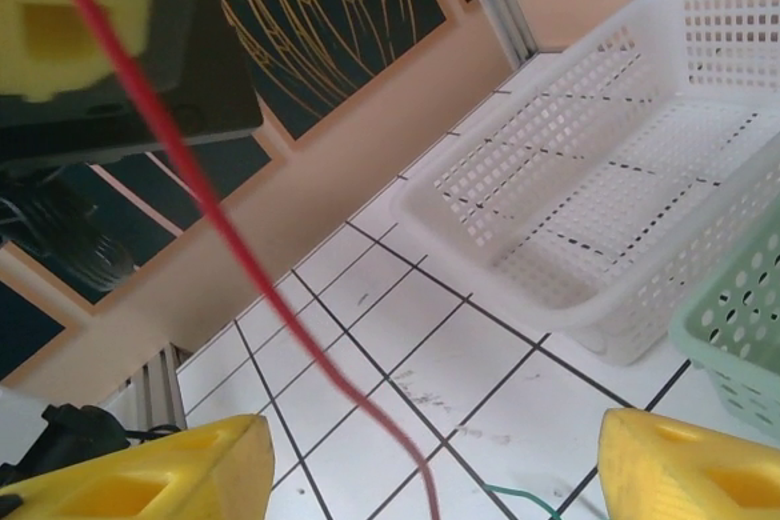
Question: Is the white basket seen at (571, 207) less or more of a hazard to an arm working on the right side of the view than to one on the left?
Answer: More.

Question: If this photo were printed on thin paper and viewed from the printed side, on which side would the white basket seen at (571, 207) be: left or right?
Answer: Right.

